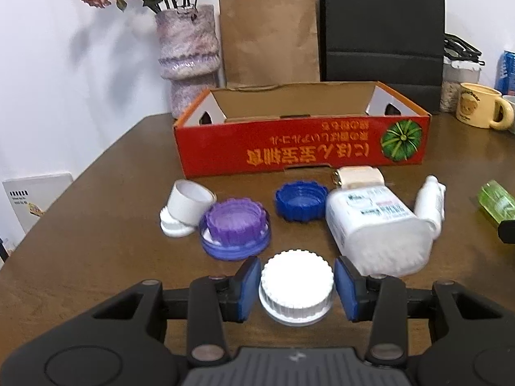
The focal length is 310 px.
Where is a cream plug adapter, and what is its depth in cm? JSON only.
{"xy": [357, 177], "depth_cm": 28.9}
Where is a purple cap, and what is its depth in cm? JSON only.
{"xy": [235, 226], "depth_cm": 25.5}
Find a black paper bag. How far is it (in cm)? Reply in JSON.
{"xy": [382, 26], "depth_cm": 52.4}
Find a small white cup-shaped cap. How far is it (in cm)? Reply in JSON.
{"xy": [183, 208], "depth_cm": 27.1}
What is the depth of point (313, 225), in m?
0.290
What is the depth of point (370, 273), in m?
0.217
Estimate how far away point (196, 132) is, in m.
0.347
